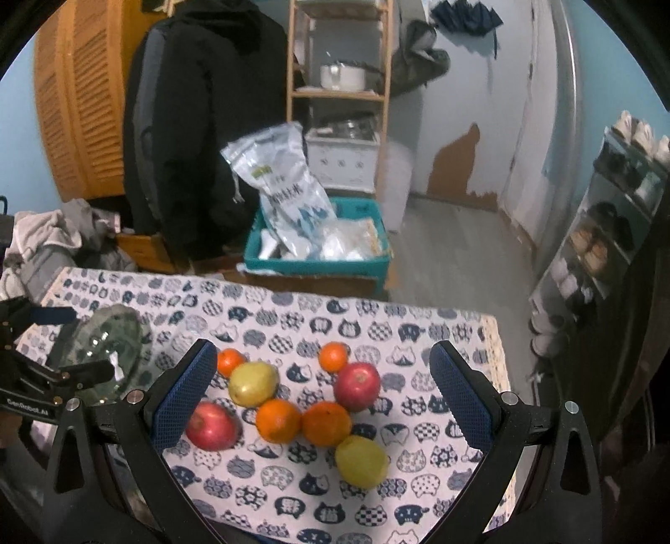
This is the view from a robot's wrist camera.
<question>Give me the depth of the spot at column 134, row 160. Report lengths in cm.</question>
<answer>~57.0 centimetres</answer>
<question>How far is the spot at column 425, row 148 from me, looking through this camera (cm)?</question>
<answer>~138.0 centimetres</answer>
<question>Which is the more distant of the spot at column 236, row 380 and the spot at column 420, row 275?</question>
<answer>The spot at column 420, row 275</answer>
